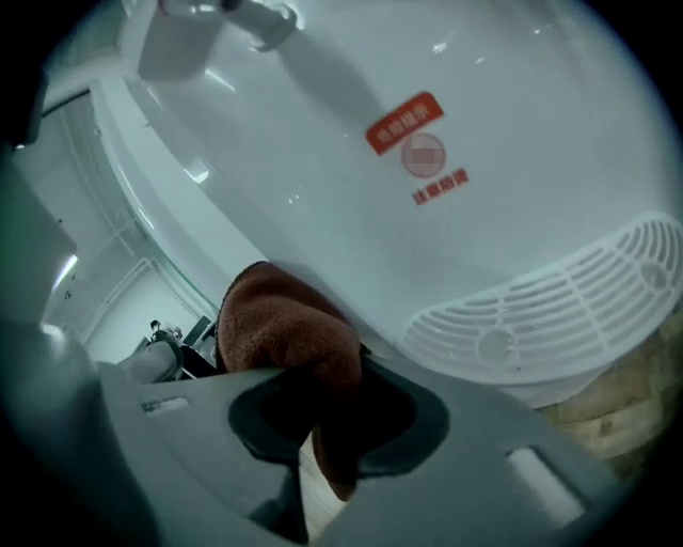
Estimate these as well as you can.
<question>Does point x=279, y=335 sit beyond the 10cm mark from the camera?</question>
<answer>No</answer>
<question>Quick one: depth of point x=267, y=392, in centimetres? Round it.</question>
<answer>It's 6cm away.</answer>
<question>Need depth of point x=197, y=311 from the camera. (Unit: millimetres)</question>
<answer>I'd say 2906mm.</answer>
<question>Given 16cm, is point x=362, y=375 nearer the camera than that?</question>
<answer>Yes</answer>
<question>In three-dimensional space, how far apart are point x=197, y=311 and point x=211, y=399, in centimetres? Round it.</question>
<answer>That's roughly 439cm.</answer>
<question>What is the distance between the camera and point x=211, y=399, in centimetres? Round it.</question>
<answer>4cm from the camera.</answer>
